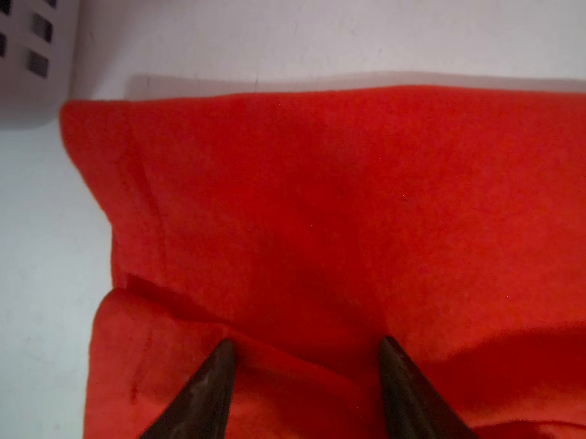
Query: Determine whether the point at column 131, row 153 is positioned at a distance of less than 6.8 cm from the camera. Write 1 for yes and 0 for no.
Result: 0
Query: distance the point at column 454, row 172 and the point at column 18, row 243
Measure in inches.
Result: 7.1 in
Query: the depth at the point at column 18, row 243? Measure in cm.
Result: 11.1 cm
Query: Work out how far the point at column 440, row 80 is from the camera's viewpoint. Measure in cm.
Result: 8.7 cm
